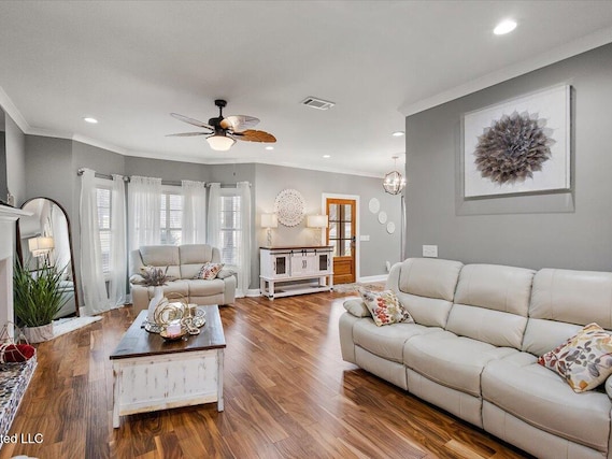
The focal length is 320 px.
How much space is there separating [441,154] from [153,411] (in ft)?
11.3

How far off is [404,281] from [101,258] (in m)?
4.52

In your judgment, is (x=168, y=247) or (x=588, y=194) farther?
(x=168, y=247)

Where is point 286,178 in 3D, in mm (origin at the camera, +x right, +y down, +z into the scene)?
(-410, -1043, 6535)

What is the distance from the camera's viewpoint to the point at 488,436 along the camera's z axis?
211 cm

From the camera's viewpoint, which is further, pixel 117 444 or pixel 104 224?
pixel 104 224

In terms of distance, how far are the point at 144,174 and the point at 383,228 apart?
560 centimetres

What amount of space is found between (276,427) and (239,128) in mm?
2536

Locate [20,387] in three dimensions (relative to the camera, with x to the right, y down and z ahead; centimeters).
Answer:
(-215, 119, 230)

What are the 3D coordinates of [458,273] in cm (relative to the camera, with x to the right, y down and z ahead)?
(137, 40, 293)

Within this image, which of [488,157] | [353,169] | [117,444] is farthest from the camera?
[353,169]

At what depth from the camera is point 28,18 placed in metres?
1.96

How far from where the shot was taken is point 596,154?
239 cm

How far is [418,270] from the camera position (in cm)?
316

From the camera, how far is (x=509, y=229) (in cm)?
284

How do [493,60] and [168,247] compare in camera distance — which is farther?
[168,247]

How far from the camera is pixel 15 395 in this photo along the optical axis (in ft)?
7.03

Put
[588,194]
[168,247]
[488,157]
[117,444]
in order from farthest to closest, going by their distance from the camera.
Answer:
[168,247] → [488,157] → [588,194] → [117,444]

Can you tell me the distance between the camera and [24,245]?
12.7 ft

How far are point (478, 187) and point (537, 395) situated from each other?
5.95ft

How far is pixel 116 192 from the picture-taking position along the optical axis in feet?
16.9

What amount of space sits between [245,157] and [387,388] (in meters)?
4.68

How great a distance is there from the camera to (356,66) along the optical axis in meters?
2.65
